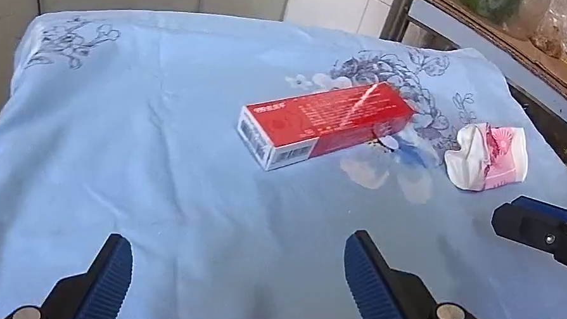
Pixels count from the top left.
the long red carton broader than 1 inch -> Yes.
